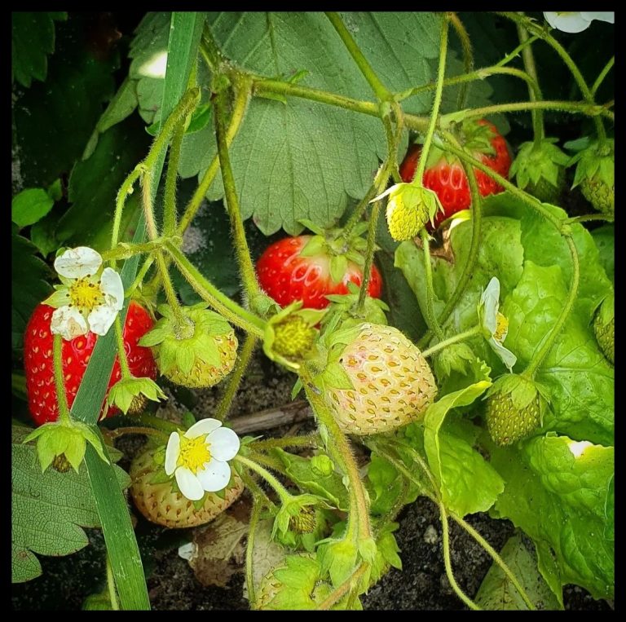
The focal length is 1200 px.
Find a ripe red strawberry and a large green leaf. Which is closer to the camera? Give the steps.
Ripe red strawberry: at (76, 360), depth ≈ 30.4 cm
Large green leaf: at (301, 130), depth ≈ 34.3 cm
Depths: 30.4 < 34.3
Closer: ripe red strawberry
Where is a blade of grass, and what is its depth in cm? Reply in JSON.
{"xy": [104, 359], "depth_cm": 28.0}
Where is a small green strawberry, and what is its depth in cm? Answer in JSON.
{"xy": [376, 379], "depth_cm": 28.6}
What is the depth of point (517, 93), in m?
0.374
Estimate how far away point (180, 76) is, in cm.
29.0
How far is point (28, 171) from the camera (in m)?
0.353
